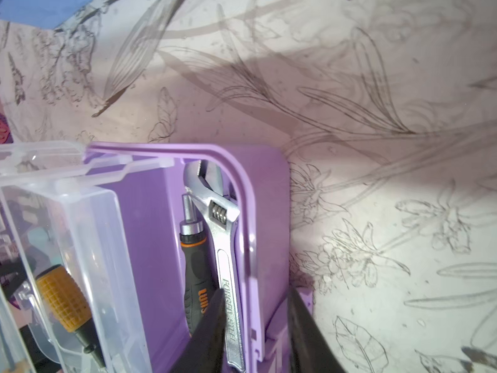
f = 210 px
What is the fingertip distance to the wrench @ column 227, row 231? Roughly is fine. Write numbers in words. fifty-three millimetres
